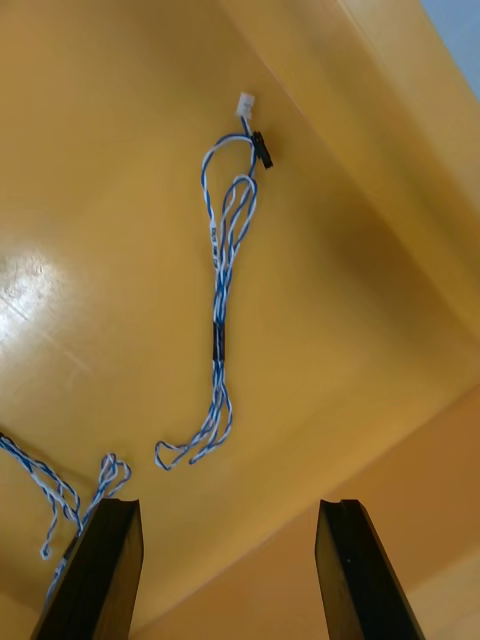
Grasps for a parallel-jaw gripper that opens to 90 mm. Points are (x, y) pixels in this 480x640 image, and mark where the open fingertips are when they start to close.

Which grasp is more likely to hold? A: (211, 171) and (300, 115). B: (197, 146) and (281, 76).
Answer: A

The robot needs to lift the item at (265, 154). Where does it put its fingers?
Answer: [[223, 154], [283, 122]]

